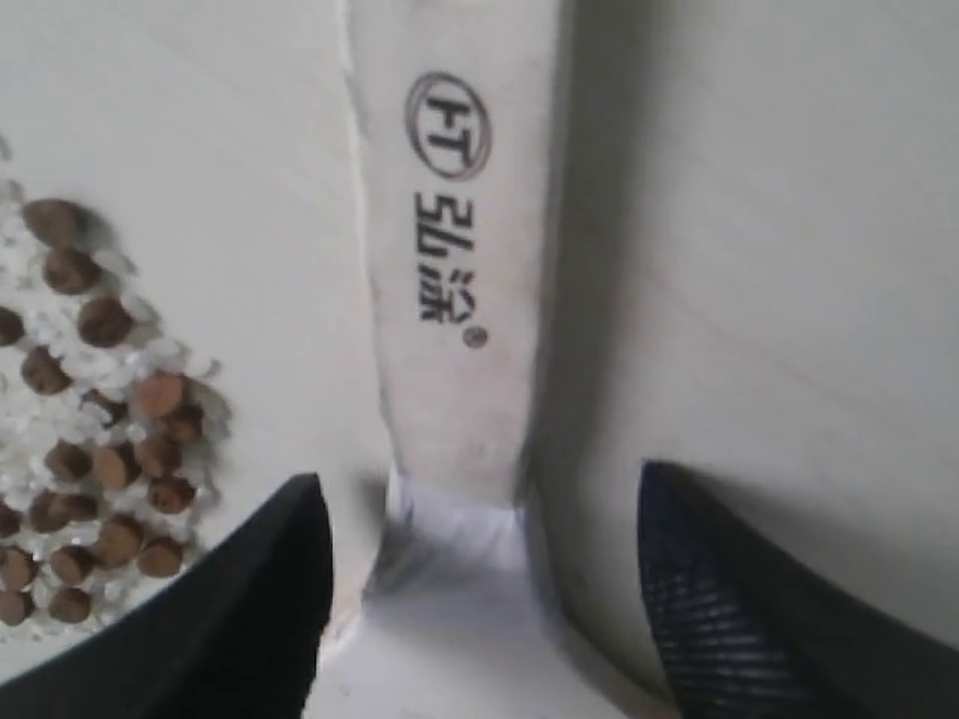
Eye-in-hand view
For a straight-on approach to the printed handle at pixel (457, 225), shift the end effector 0.4 centimetres to the left and 5.1 centimetres up.
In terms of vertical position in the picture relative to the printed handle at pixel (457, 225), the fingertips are further down.
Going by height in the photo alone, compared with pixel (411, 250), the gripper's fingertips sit lower.
